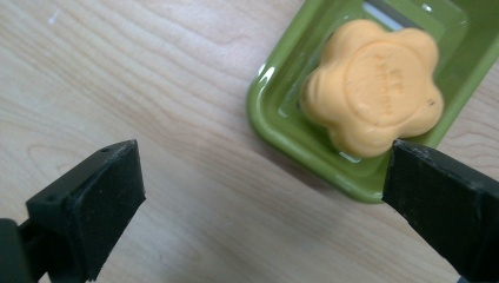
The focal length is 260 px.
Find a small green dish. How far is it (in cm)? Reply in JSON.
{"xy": [277, 126], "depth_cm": 12.3}
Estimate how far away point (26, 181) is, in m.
0.158
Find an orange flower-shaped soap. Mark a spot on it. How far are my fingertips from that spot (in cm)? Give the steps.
Where the fingertips would meet: at (269, 156), depth ≈ 11.2 cm
Orange flower-shaped soap: at (373, 85), depth ≈ 11.2 cm
Forward = object depth - fingertip depth = 11.2 - 11.2 = 0.0 cm
Right of the fingertips ≈ 4.6 cm
Down from the fingertips ≈ -3.1 cm
Distance = √(forward² + right² + down²) = √(0.0² + 4.6² + (-3.1)²) = 5.5 cm
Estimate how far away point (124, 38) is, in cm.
15.4
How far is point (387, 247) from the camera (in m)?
0.162
